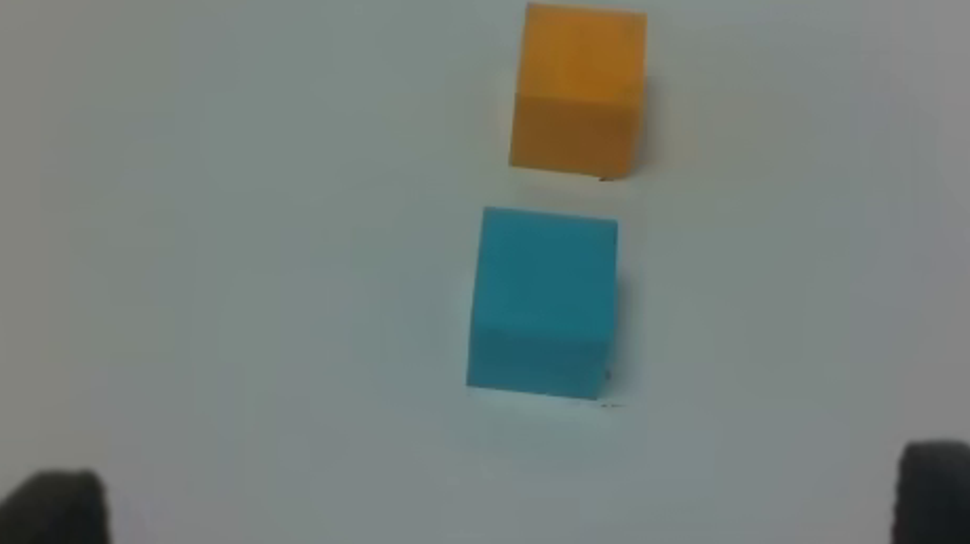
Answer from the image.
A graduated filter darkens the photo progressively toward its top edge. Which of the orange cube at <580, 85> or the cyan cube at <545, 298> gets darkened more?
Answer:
The orange cube
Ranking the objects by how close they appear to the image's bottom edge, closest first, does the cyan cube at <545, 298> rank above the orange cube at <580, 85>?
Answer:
Yes
